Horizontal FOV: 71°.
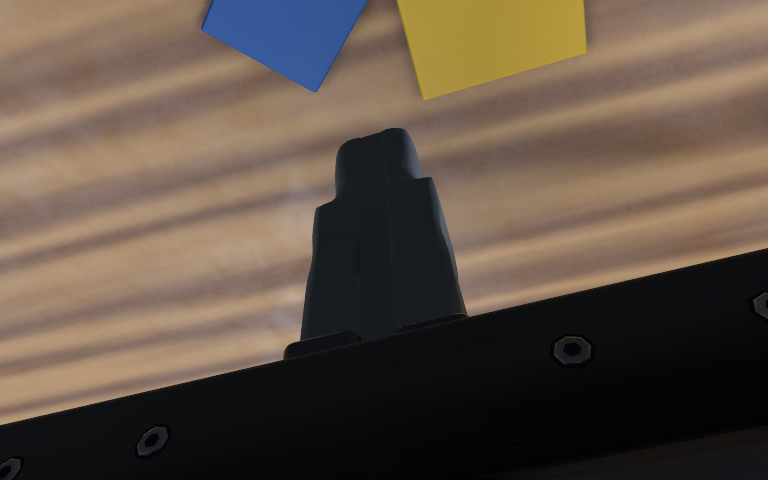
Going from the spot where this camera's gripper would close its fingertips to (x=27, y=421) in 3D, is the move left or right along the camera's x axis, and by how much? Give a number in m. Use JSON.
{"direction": "left", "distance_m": 0.049}

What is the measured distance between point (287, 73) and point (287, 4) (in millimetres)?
42

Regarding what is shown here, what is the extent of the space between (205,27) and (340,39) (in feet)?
0.270

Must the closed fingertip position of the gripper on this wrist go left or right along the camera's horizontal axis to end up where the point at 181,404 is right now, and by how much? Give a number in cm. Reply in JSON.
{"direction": "left", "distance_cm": 2.5}

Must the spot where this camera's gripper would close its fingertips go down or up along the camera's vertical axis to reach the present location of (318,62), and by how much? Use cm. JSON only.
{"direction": "up", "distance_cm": 9.3}

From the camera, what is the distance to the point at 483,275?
18.53 inches

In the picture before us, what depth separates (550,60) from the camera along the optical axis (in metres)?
0.352

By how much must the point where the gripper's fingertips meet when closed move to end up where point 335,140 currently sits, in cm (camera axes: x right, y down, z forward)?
(-3.4, -5.0, 23.8)

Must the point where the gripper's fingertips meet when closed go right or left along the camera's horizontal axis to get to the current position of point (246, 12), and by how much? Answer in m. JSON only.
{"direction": "left", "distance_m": 0.082}

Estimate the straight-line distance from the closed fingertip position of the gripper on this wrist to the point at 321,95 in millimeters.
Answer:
235

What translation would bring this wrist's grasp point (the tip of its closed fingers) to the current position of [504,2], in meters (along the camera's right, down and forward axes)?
(0.074, -0.123, 0.179)

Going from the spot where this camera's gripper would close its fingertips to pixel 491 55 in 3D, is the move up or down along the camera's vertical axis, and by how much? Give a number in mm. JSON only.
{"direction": "up", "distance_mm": 98}

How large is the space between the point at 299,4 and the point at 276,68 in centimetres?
4.3

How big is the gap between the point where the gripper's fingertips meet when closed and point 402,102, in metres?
0.235

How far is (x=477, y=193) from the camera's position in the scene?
1.379 ft

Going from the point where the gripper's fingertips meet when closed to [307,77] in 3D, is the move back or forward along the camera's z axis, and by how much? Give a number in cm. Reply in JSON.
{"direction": "forward", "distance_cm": 20.2}

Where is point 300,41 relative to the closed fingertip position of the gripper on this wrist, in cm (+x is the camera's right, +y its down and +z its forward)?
(-5.1, -10.3, 18.8)

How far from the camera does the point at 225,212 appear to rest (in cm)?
42.2

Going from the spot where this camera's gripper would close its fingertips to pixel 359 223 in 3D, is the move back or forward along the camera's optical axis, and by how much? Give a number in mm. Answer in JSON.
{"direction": "back", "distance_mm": 39}

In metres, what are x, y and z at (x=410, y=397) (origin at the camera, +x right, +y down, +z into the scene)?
(0.003, 0.017, 0.060)
